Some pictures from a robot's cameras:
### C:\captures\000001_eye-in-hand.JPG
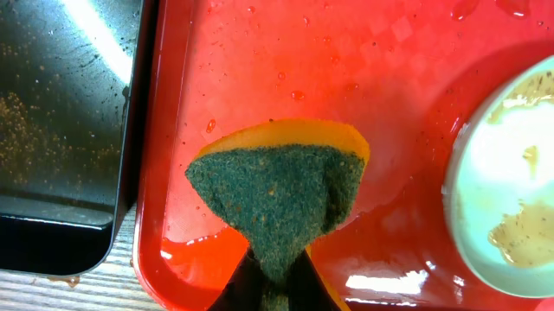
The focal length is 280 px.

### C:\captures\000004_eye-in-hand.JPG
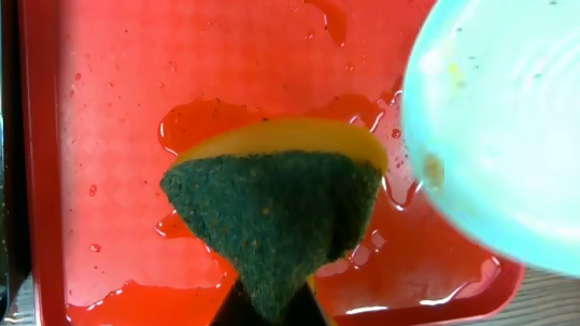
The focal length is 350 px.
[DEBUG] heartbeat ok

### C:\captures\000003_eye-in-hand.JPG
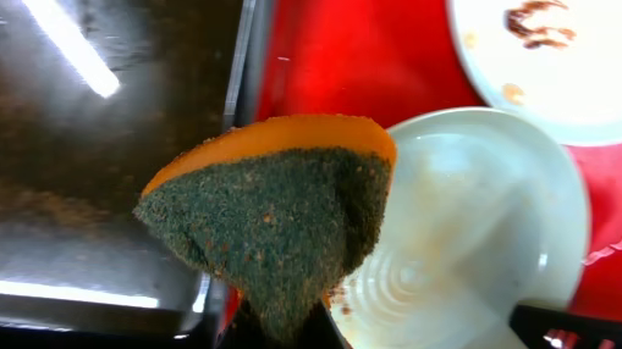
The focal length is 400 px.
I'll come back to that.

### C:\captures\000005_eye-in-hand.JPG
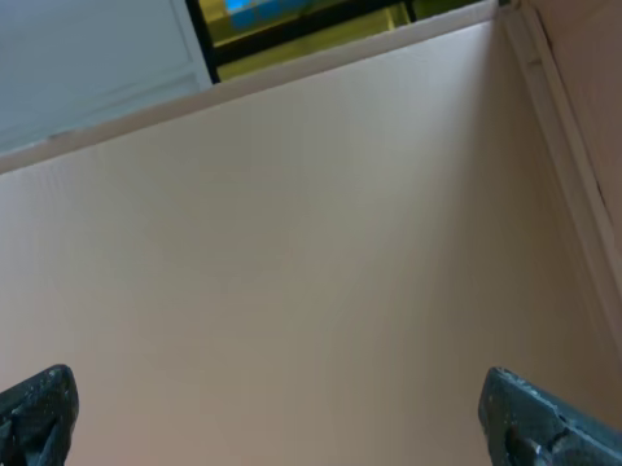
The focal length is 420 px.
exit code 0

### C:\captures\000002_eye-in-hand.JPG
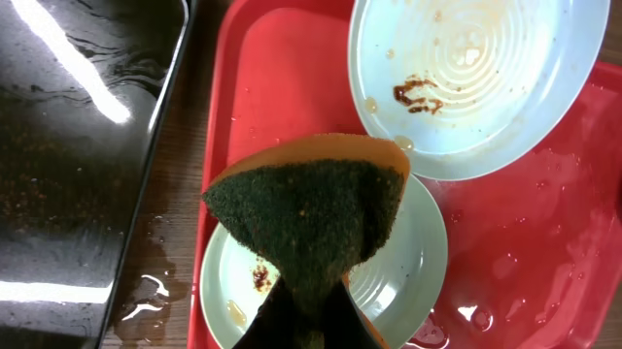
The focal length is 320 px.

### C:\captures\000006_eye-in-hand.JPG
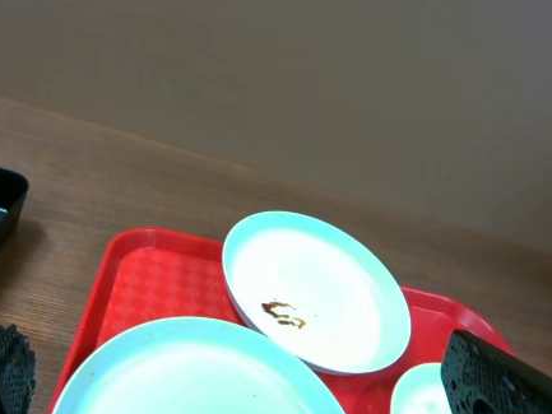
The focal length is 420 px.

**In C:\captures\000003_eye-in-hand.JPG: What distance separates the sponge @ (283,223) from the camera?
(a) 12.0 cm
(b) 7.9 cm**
b

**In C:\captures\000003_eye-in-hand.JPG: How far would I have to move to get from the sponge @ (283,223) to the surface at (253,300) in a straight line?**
1.6 cm.

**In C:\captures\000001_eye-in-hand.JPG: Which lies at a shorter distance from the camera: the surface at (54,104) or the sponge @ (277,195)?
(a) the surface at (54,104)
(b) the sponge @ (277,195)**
b

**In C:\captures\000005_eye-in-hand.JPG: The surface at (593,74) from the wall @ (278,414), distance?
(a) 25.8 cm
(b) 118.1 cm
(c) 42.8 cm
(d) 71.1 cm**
d

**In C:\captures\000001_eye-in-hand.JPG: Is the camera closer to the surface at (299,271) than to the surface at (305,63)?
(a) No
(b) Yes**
b

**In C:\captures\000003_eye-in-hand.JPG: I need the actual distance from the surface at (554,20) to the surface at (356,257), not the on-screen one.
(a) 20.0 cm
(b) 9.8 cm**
a

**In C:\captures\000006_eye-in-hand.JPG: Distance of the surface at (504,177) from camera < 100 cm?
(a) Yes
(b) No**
a

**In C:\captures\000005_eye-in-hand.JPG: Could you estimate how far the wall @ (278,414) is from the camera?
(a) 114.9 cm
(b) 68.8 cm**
b

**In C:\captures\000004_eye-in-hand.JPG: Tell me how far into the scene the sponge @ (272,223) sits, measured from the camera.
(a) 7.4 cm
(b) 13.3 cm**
a

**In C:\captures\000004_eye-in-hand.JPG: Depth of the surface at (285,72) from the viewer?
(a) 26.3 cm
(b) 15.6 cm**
a

